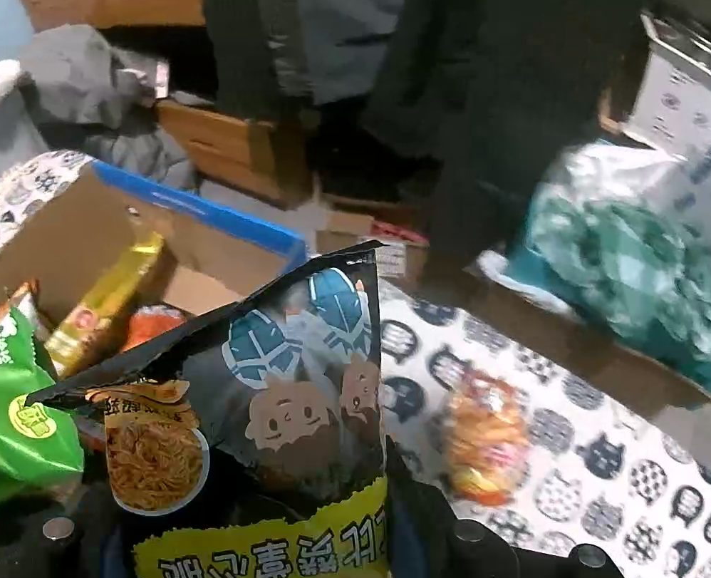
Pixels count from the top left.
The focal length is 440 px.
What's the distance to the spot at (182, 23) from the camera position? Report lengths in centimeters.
It's 63.7 centimeters away.
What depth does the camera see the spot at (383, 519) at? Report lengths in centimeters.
8.6 centimeters or so.
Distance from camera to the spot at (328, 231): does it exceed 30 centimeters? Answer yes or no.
Yes
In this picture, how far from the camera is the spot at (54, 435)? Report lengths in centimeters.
Estimated at 9.7 centimeters.
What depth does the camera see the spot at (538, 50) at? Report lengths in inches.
Its depth is about 12.4 inches.
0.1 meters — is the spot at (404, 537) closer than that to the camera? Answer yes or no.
Yes
